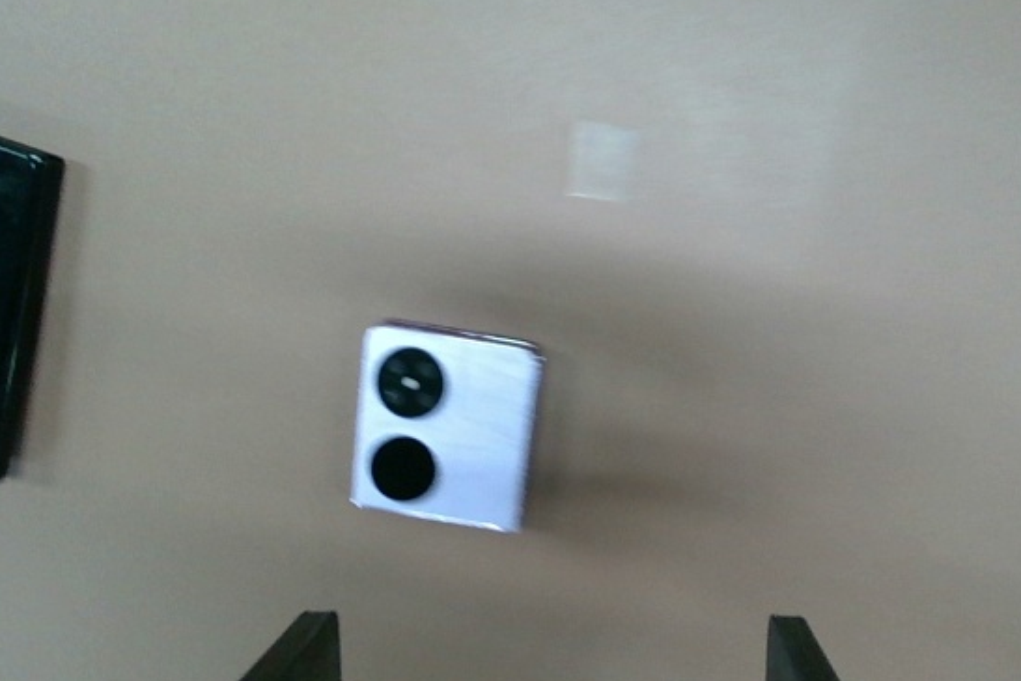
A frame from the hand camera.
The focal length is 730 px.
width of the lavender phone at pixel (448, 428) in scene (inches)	3
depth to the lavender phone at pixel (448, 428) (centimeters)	31
